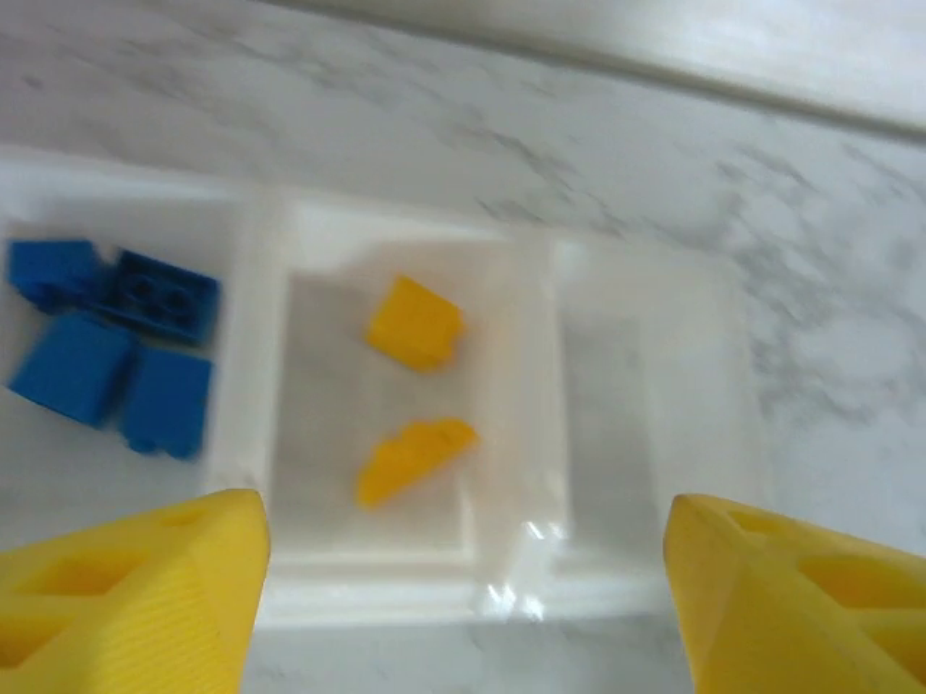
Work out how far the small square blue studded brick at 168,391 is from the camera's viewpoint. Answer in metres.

~0.246 metres.

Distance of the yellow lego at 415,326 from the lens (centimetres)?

~28.5 centimetres.

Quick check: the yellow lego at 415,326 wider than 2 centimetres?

Yes.

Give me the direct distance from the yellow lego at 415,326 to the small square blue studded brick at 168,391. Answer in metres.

~0.116 metres.

